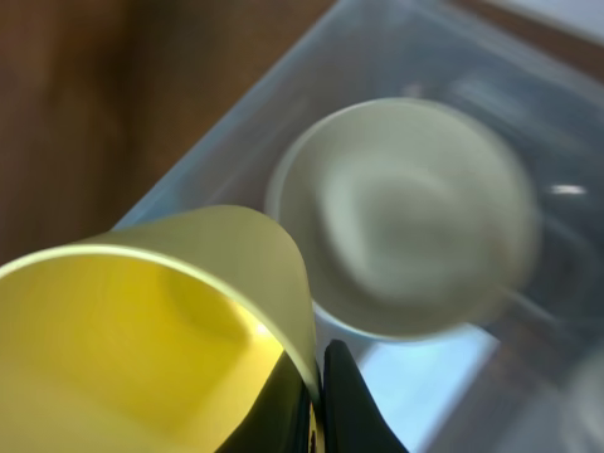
the surface at column 186, row 383 z distance from camera (centimeters): 15
the surface at column 527, row 68 distance to camera (centimeters): 40
closer to viewer the surface at column 298, row 38 vs the surface at column 560, row 165: surface at column 560, row 165
camera-to-surface at column 558, row 30 distance (centimeters): 41
depth at the surface at column 475, row 53 (centimeters): 41
the surface at column 560, row 165 / the surface at column 186, row 383 distance (centimeters): 37
camera depth of the surface at column 42, row 234 (centimeters): 40
the surface at column 475, row 53 to the surface at column 42, row 234 straight line (centimeters): 47
